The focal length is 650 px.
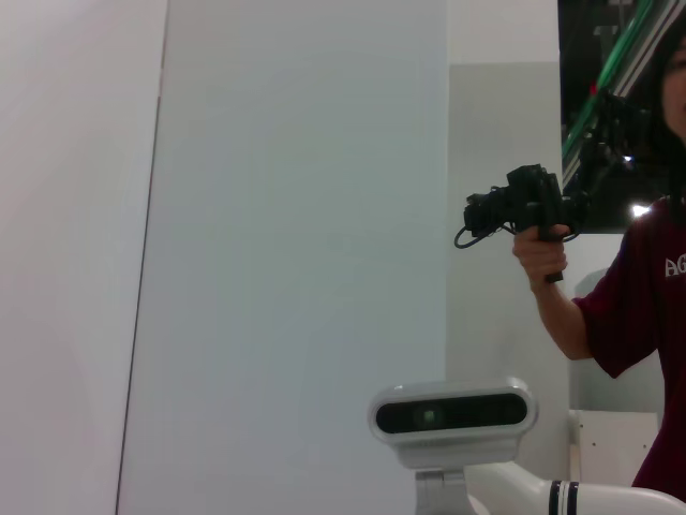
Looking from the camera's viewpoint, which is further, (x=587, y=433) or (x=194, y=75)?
(x=587, y=433)

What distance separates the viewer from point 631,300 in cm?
107.3

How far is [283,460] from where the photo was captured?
0.76 meters

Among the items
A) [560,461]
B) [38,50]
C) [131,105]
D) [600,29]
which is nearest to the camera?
[38,50]

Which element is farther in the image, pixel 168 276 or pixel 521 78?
pixel 521 78

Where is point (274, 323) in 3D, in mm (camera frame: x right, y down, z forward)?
(-75, 78, 801)

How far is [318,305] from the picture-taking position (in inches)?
31.62

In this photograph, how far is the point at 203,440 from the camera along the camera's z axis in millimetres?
772

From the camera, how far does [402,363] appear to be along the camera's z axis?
777 millimetres

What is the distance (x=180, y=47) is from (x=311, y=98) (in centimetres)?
19.3

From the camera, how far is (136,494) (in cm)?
76.2

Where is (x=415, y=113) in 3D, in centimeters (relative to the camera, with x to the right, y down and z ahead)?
(10.6, -19.5, 86.6)

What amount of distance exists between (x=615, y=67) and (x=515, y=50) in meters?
3.40

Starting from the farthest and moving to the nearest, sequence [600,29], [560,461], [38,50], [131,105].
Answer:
1. [600,29]
2. [560,461]
3. [131,105]
4. [38,50]

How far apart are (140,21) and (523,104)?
133.8cm

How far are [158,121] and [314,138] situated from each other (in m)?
0.21

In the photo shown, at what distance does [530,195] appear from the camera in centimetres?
98.8

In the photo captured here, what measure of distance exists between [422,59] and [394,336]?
0.38 meters

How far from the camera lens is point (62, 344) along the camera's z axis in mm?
647

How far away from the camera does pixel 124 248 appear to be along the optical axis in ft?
2.54

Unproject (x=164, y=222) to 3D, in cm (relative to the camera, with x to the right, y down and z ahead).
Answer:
(-21.9, -4.8, 83.9)

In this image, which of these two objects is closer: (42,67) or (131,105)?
(42,67)

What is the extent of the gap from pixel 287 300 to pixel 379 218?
0.16 m
